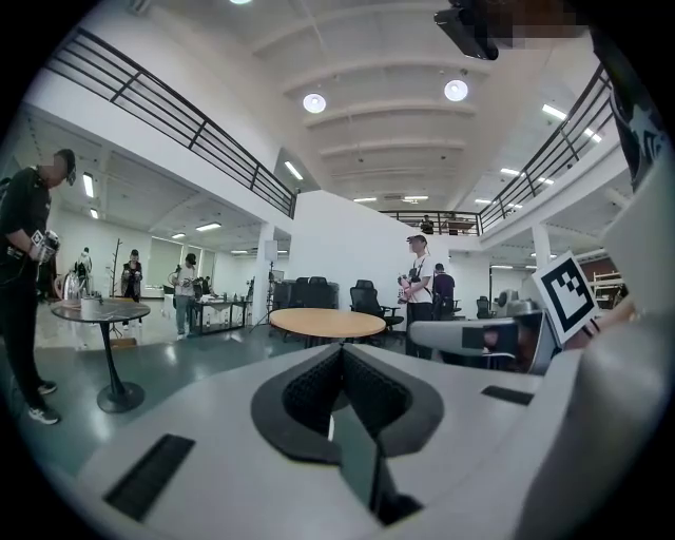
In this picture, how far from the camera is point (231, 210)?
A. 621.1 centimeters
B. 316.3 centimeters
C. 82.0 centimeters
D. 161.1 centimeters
B
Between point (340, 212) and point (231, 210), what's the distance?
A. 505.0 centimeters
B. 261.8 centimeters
B
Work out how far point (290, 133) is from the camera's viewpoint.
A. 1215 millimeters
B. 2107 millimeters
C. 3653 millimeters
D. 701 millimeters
C
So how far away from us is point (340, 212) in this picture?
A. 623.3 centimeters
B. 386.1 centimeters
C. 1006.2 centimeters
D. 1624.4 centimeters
B
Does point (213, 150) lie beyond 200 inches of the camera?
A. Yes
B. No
B
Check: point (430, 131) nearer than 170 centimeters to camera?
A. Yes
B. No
B
